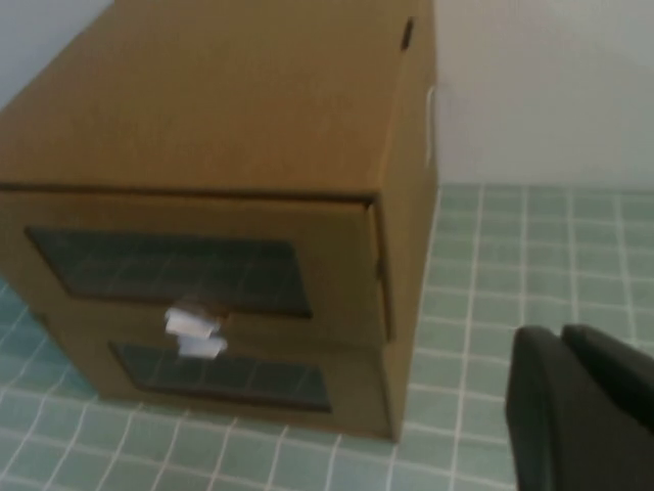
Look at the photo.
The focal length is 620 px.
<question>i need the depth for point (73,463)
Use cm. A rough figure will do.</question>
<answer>57</answer>
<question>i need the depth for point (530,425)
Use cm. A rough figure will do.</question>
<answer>10</answer>
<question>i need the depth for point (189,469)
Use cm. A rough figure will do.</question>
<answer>54</answer>
